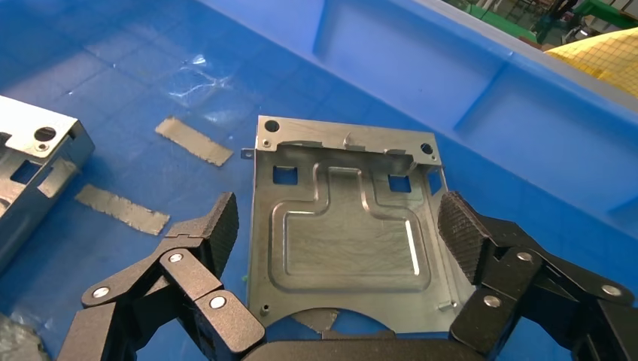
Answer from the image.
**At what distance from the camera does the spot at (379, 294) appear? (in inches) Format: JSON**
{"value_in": 7}

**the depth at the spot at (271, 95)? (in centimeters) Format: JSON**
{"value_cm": 26}

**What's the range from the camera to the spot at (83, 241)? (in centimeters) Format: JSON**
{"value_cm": 17}

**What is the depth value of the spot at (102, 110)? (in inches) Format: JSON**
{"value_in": 9}

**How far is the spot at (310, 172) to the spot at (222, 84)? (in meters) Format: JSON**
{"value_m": 0.10}

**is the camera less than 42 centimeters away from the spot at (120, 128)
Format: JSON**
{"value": true}

